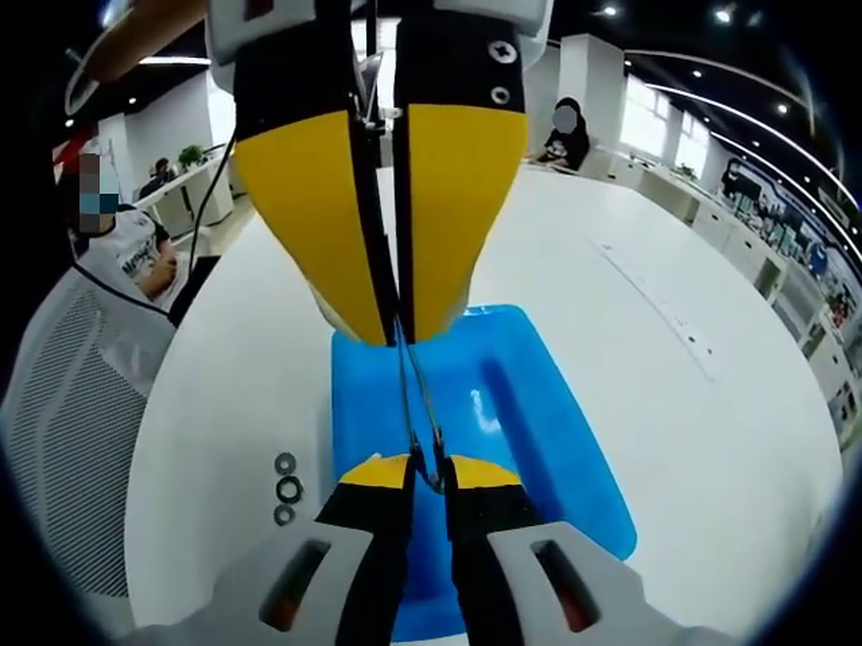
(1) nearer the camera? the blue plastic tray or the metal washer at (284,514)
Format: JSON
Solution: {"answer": "metal washer"}
